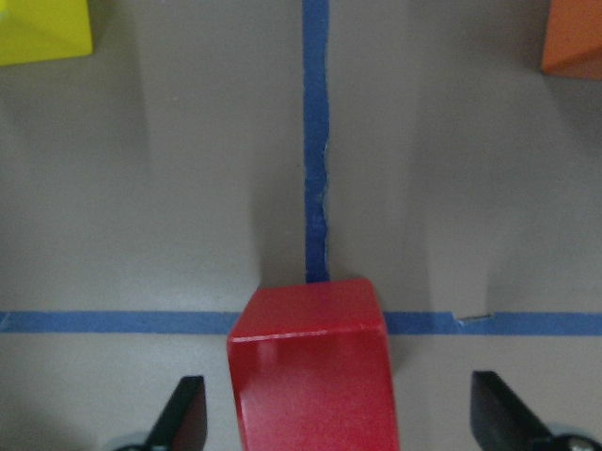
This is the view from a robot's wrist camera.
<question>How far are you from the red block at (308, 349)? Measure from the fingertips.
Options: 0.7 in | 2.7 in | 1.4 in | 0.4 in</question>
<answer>1.4 in</answer>
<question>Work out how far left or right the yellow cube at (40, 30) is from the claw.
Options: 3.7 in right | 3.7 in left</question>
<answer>3.7 in left</answer>
